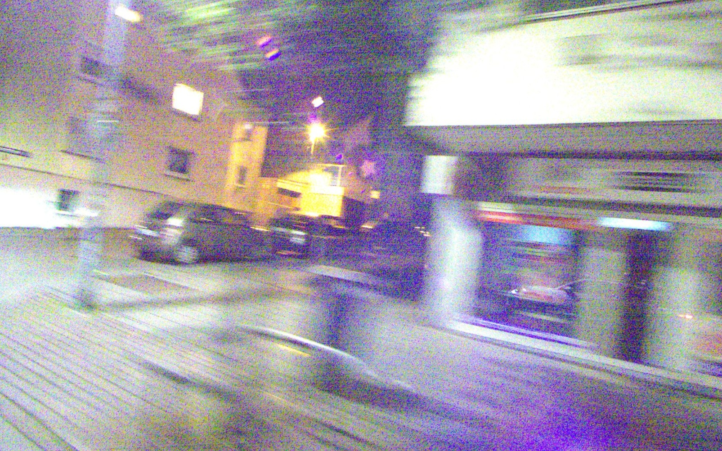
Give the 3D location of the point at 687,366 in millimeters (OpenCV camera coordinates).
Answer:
(4318, 1795, 5614)

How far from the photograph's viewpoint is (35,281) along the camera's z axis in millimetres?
7525

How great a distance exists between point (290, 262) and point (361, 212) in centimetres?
1940

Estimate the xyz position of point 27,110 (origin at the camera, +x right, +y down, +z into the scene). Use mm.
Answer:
(-10914, -3616, 15267)

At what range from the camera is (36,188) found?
51.1ft

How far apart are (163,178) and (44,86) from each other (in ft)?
16.6

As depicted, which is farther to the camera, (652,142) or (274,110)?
(652,142)

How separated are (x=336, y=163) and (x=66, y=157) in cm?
1710

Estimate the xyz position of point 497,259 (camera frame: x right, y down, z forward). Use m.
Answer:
(2.98, 0.71, 9.54)

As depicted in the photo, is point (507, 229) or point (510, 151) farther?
point (507, 229)

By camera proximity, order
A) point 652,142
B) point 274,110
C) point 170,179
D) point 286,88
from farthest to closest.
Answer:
point 170,179, point 652,142, point 274,110, point 286,88

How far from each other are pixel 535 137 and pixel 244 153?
19023 mm

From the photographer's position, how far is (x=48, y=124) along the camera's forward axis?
1577 cm

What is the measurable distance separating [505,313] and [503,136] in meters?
4.89

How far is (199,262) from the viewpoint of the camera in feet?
38.5

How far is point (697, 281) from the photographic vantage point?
18.6 feet

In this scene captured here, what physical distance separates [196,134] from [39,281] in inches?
544

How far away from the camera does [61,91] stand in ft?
52.5

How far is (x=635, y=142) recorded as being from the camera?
569 centimetres

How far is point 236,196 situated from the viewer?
2286 cm

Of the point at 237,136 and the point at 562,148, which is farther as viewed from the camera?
the point at 237,136

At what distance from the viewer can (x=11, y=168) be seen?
14979 mm

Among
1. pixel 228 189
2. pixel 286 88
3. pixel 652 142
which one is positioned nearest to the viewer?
pixel 286 88
